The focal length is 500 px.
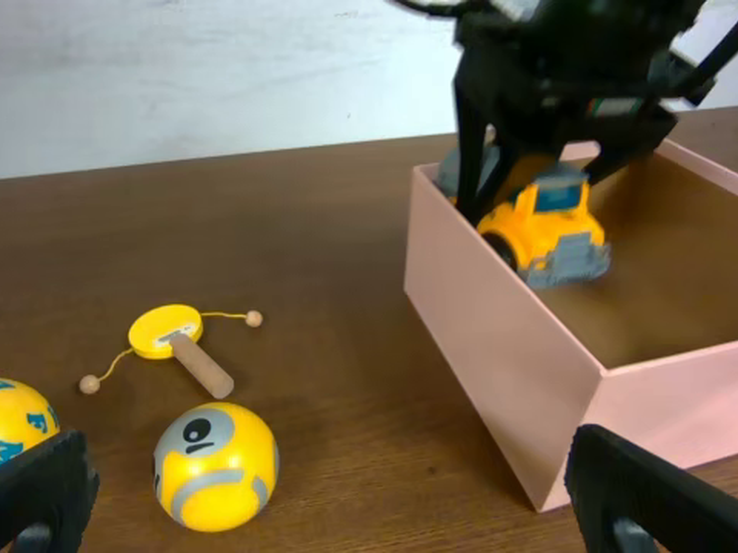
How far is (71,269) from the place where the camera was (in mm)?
402

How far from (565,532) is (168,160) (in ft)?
1.755

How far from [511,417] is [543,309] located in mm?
73

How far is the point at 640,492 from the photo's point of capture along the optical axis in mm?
77

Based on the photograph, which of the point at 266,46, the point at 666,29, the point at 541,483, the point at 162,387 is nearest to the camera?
the point at 666,29

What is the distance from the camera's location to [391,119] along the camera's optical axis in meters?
0.618

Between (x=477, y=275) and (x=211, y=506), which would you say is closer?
(x=211, y=506)

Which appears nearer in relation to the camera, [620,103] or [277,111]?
[620,103]

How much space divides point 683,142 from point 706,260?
0.382 m

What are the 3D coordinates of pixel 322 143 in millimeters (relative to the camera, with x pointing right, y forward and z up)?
(-59, 612, 164)

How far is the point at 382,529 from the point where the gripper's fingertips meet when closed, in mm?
171

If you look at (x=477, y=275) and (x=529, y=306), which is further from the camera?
(x=477, y=275)

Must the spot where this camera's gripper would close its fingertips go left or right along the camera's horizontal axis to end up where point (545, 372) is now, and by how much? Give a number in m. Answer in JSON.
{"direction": "right", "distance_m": 0.082}

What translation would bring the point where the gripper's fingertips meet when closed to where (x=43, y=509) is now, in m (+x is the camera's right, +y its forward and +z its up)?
(-0.045, -0.019, -0.004)

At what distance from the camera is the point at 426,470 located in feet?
0.875

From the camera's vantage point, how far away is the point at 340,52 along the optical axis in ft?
1.834

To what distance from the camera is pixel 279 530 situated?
238mm

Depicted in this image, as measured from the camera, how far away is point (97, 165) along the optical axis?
55.6cm

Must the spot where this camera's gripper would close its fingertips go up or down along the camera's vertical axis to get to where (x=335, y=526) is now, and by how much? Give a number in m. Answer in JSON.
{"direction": "down", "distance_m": 0.087}

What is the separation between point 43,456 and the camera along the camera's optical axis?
0.252 ft

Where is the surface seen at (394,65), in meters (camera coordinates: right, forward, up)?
(0.028, 0.583, 0.246)

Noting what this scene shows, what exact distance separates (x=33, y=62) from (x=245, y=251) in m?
0.311

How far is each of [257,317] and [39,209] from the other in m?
0.302

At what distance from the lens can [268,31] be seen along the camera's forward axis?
52.6 cm

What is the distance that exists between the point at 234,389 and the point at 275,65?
0.390m

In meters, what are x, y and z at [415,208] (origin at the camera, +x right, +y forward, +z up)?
(0.030, 0.335, 0.045)

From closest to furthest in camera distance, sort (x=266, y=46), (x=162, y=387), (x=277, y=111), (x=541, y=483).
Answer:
(x=541, y=483) → (x=162, y=387) → (x=266, y=46) → (x=277, y=111)
